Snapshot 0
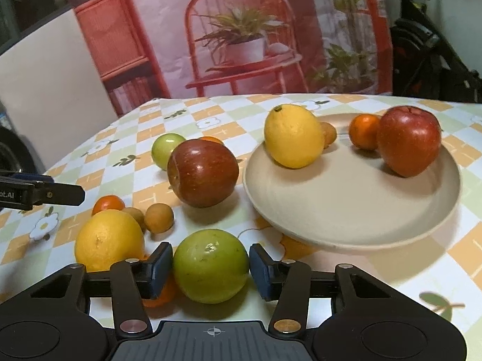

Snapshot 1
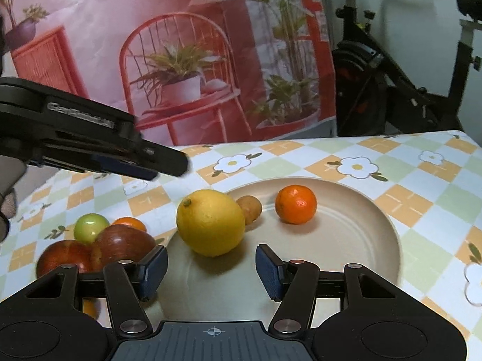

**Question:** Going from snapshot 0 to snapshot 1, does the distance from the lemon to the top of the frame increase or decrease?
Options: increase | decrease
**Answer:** increase

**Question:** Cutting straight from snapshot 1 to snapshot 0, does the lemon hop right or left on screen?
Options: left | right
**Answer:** right

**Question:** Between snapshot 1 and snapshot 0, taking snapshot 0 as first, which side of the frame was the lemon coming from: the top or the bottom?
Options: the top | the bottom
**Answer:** the top

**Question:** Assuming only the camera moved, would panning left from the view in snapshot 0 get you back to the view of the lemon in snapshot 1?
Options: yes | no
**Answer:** no

